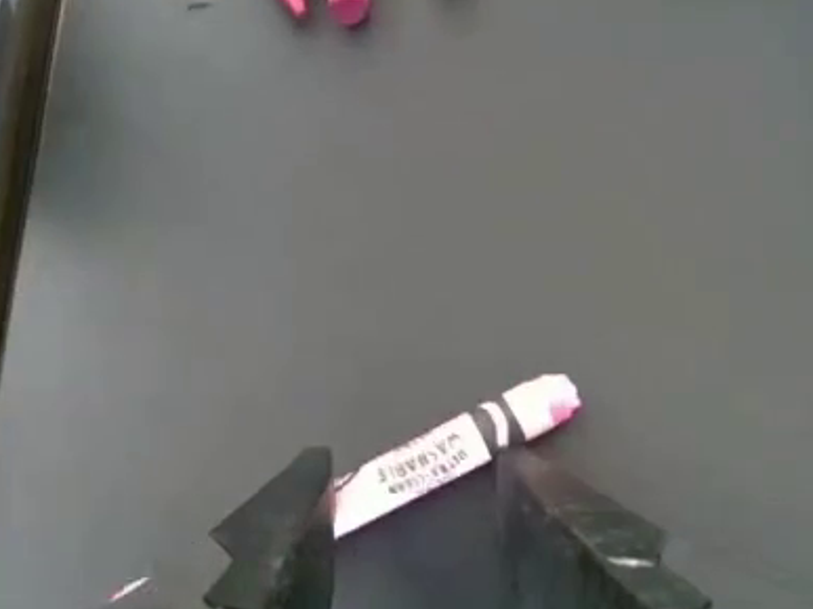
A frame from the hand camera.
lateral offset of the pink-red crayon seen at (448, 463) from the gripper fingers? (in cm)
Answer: right: 0.4 cm
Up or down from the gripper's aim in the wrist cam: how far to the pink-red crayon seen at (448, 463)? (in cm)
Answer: up: 0.1 cm
